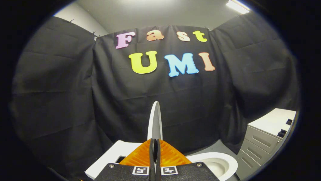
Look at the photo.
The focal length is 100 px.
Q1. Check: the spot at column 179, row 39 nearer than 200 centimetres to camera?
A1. yes

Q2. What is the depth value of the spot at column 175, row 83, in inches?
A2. Maybe 41.3 inches.

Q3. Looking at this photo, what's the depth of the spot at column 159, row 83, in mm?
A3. The spot at column 159, row 83 sits about 1028 millimetres away.

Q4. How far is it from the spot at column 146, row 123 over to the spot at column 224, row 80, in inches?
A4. Just about 45.9 inches.

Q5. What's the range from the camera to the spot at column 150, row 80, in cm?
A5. About 101.9 centimetres from the camera.

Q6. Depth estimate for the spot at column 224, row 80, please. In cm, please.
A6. I'd say 113.4 centimetres.

